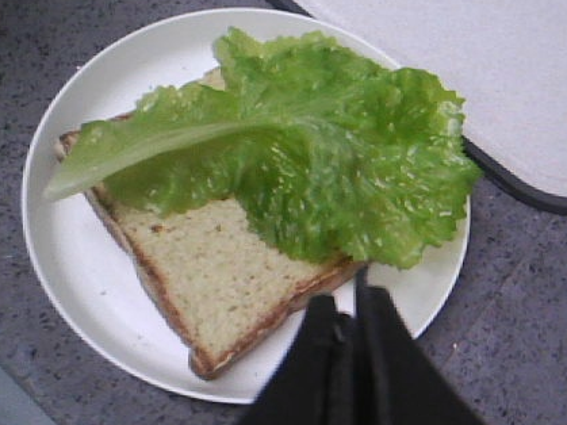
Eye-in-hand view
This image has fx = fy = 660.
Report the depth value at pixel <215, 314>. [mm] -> 254 mm from the camera.
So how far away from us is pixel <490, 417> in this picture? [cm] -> 27.1 cm or so.
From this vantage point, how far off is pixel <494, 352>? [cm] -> About 28.3 cm.
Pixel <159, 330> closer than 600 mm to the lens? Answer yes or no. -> yes
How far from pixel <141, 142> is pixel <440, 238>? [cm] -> Close to 12.0 cm.
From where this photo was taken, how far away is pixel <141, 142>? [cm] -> It's roughly 24.9 cm from the lens.
